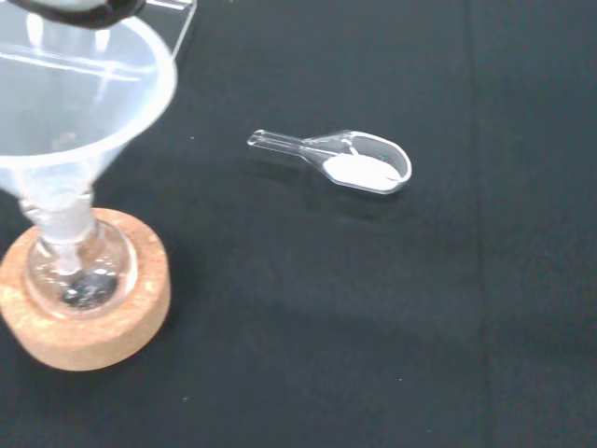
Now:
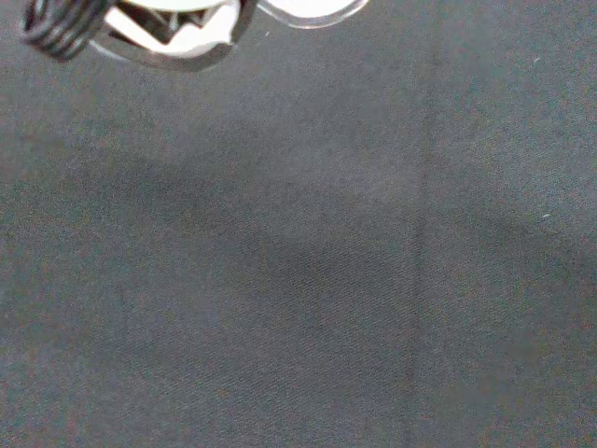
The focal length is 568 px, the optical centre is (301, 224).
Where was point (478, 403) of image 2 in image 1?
[523, 344]
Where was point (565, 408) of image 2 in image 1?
[570, 347]
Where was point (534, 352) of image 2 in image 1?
[551, 319]
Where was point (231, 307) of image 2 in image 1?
[387, 293]
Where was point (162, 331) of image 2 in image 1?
[354, 304]
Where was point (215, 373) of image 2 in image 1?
[384, 325]
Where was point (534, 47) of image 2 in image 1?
[536, 156]
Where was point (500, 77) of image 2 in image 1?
[518, 173]
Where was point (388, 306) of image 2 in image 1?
[470, 294]
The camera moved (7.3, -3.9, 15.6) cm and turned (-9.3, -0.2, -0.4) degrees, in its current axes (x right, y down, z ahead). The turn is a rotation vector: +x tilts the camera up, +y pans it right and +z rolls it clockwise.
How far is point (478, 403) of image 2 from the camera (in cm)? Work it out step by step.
Match in image 1: (523, 344)
Lens distortion: small
With the camera's turn undone = (523, 344) rotated by (9.3, 0.2, 0.4) degrees = (520, 252)
Disparity in y = 252 - 403 = -151 px
Pixels from centre = 252 - 224 = 28 px
Depth = (focal length × move down - pixels from centre × move ahead) / disparity = (568 × (-3.9) - 28 × 15.6) / (-151) = (-2215.2 - 436.8) / (-151) = -2652 / (-151) = 17.6 cm
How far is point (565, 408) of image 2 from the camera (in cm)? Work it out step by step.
Match in image 1: (570, 347)
Lens distortion: small
With the camera's turn undone = (570, 347) rotated by (9.3, 0.2, 0.4) degrees = (566, 255)
Disparity in y = 255 - 408 = -153 px
Pixels from centre = 255 - 224 = 31 px
Depth = (focal length × move down - pixels from centre × move ahead) / disparity = (568 × (-3.9) - 31 × 15.6) / (-153) = (-2215.2 - 483.6) / (-153) = -2698.8 / (-153) = 17.6 cm
